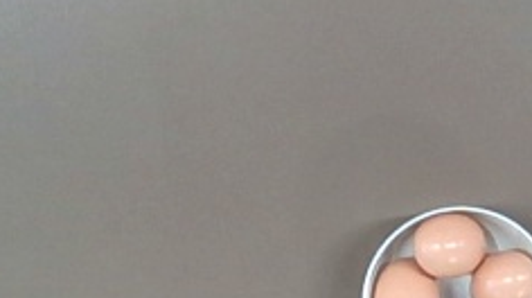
> If air were blown at the topmost egg near (x=449, y=240) from the photo's middle outward, which way would the topmost egg near (x=449, y=240) be pushed, left or right?
right
> With sorted(objs, key=lambda o: -o.x), would the topmost egg near (x=449, y=240) appear before or after a detection at the image's centre column?
before
